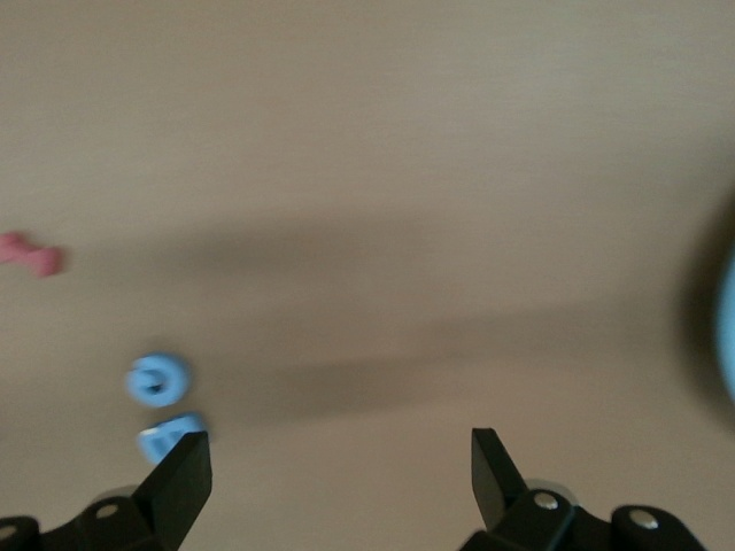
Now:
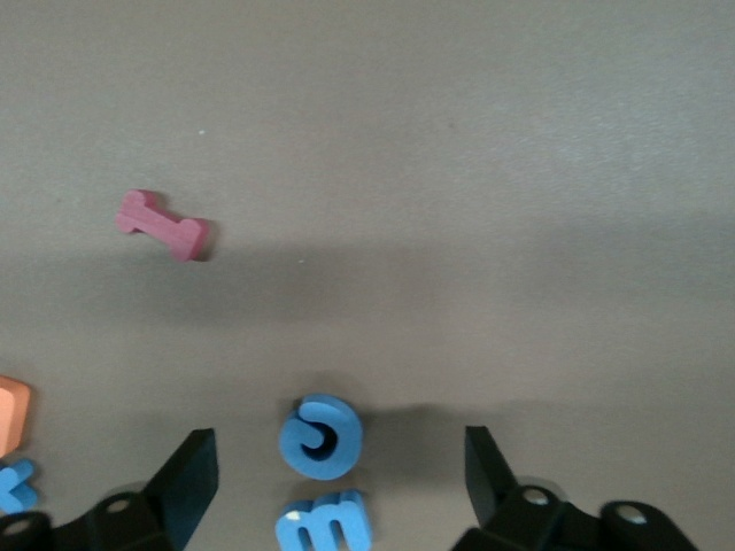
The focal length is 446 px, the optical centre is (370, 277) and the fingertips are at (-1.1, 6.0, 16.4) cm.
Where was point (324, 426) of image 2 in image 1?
[157, 372]
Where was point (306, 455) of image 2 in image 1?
[148, 391]
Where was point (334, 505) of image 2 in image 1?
[173, 421]
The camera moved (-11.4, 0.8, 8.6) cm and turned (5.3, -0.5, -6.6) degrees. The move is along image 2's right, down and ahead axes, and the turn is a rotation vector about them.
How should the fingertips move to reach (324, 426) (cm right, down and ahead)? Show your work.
Same point in image 1: (157, 372)
Lens distortion: small
Without the rotation = (157, 372) rotated by (-5.3, 0.5, 6.6) degrees = (145, 390)
Shift in x = 145 − 324 = -179 px
Pixels from centre = 145 − 370 = -225 px
Depth = (focal length × move right − pixels from centre × move ahead) / shift = (446 × (-11.4) − (-225) × 8.6) / (-179) = (-5084.4 − (-1935)) / (-179) = -3149.4 / (-179) = 17.6 cm
Right of the camera = (x − centre x) × depth / focal length = (324 − 370) × 17.6 / 446 = -1.8 cm
Down from the camera = (y − centre y) × depth / focal length = (426 − 277) × 17.6 / 446 = 5.9 cm
From the fingertips = (right, down, depth) − fingertips = (-1.8, 5.9, 17.6) − (-1.1, 6.0, 16.4) = (-0.7, -0.1, 1.2) cm
Between the fingers? maybe
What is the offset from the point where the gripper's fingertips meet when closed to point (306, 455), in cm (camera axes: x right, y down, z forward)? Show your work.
Same point in image 1: (148, 391)
Lens distortion: small
Without the rotation = (148, 391) rotated by (-5.3, 0.5, 6.6) degrees = (133, 408)
Shift in x = 133 − 306 = -173 px
Pixels from centre = 133 − 370 = -237 px
Depth = (focal length × move right − pixels from centre × move ahead) / shift = (446 × (-11.4) − (-237) × 8.6) / (-173) = (-5084.4 − (-2038.2)) / (-173) = -3046.2 / (-173) = 17.6 cm
Right of the camera = (x − centre x) × depth / focal length = (306 − 370) × 17.6 / 446 = -2.5 cm
Down from the camera = (y − centre y) × depth / focal length = (455 − 277) × 17.6 / 446 = 7.0 cm
From the fingertips = (right, down, depth) − fingertips = (-2.5, 7.0, 17.6) − (-1.1, 6.0, 16.4) = (-1.4, 1.0, 1.2) cm
Between the fingers? maybe
